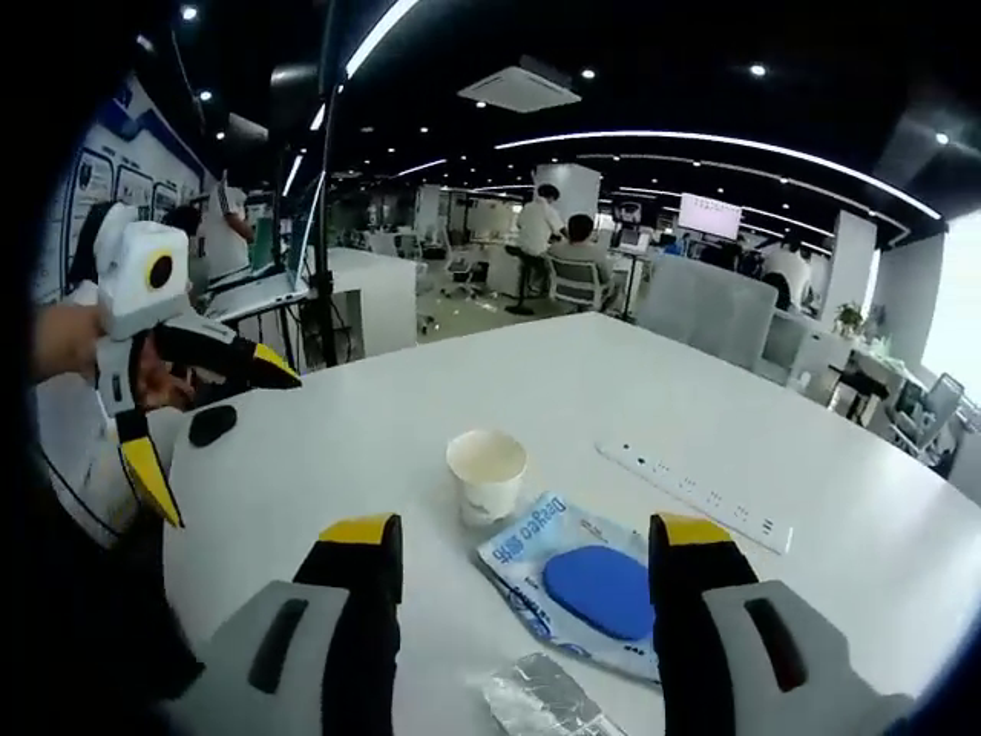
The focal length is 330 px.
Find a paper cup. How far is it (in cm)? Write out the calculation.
Location: (485, 459)
Edges: (457, 483), (527, 464)
Span in pixels = √((527 − 457)² + (483 − 464)²) = 73 px
Physical span ≈ 6.2 cm
Depth = focal length × physical span ÷ span in pixels = 330 × 6.2 ÷ 73 = 28.0 cm
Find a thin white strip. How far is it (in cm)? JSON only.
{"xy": [598, 134], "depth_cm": 357.0}
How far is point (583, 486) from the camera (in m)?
0.365
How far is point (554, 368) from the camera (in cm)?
65.0
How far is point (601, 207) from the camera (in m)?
5.201
